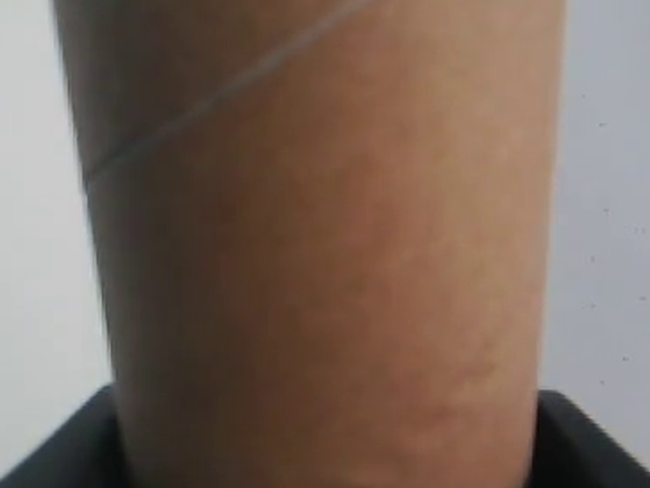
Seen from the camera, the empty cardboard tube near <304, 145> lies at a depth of 7.5 centimeters.
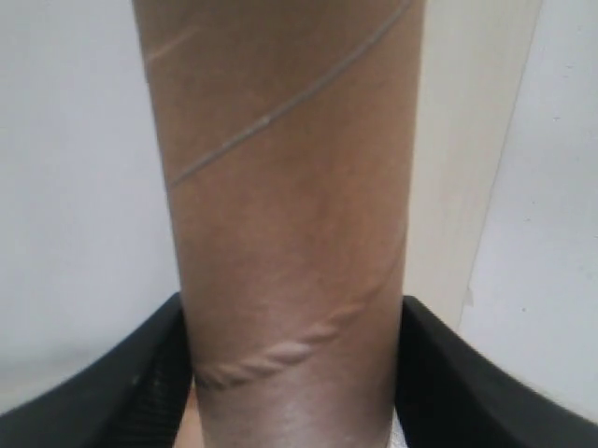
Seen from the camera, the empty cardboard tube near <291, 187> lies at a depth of 7.6 centimeters.
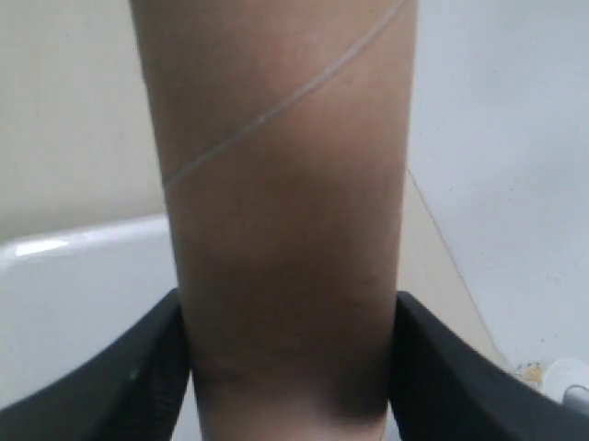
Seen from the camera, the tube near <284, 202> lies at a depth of 7.7 centimeters.
